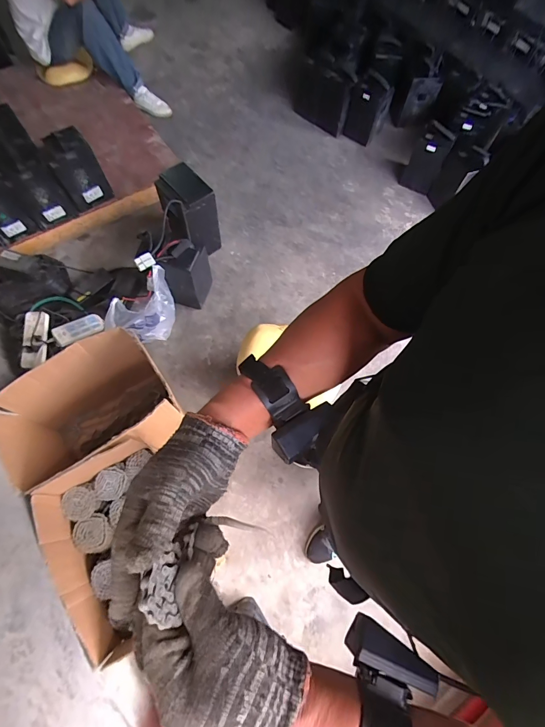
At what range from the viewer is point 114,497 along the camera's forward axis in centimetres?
103.8

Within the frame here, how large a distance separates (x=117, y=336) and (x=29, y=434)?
433 mm

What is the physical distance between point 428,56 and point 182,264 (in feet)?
6.07

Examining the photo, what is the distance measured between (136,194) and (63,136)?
0.34 metres

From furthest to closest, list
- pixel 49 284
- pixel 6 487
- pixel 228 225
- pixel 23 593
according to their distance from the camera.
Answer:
pixel 228 225 → pixel 49 284 → pixel 6 487 → pixel 23 593

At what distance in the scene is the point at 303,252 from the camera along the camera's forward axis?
1.65 meters

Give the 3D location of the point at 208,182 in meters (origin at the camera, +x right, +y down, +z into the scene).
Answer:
(-0.327, -0.931, 1.790)

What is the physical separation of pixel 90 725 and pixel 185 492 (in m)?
0.79

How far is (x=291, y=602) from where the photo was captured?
1.18 m

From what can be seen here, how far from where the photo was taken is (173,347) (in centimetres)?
145.6

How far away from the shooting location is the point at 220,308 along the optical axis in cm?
154.7

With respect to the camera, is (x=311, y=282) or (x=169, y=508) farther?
(x=311, y=282)

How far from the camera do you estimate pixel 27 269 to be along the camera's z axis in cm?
137.7

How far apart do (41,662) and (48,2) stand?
237.0 cm

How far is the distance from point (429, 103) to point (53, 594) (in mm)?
2753

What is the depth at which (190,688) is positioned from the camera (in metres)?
0.24

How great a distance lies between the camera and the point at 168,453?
303mm

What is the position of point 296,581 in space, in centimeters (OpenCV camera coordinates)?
(8.3, 74.3, 118.7)

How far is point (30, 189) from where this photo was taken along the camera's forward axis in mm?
1355

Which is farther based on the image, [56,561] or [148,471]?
[56,561]

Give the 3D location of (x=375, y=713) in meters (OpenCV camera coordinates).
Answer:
(0.075, 0.256, 0.255)

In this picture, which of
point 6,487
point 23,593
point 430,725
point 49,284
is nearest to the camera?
point 430,725
